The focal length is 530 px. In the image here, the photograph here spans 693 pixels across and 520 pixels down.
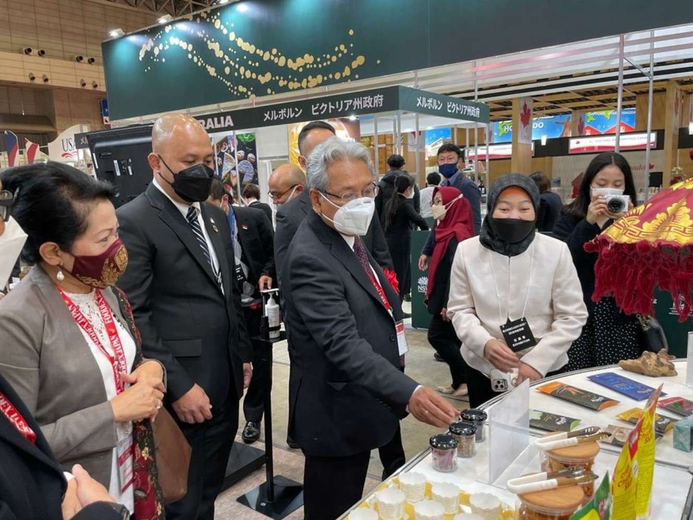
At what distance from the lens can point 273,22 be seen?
26.7ft

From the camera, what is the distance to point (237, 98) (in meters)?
8.86

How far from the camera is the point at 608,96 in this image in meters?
14.2

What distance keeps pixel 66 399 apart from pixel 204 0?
20145 mm

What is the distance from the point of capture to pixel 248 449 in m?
3.16

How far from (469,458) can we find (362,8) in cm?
695

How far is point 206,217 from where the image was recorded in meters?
2.06

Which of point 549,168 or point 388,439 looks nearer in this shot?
point 388,439

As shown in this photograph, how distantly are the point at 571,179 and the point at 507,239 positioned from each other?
13.5m

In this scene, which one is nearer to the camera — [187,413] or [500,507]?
[500,507]

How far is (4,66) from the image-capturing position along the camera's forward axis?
14211 millimetres

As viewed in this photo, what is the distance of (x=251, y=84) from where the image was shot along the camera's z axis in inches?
339

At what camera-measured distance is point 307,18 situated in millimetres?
7735

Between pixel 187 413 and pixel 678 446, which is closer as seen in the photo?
pixel 678 446

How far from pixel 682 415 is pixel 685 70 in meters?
8.88

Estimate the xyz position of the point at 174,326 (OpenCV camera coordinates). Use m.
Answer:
(-0.60, 0.23, 1.83)

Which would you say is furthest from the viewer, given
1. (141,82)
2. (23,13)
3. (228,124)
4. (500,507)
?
(23,13)

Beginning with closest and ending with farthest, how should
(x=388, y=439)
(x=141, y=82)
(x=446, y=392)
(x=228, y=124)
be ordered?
(x=388, y=439), (x=446, y=392), (x=228, y=124), (x=141, y=82)

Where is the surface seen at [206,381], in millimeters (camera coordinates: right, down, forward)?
(-506, 438, 1889)

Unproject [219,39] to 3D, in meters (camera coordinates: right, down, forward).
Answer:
(-2.14, -3.71, 8.84)

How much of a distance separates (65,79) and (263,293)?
16.2 m

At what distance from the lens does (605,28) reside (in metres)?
5.37

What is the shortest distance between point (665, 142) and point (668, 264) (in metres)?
12.2
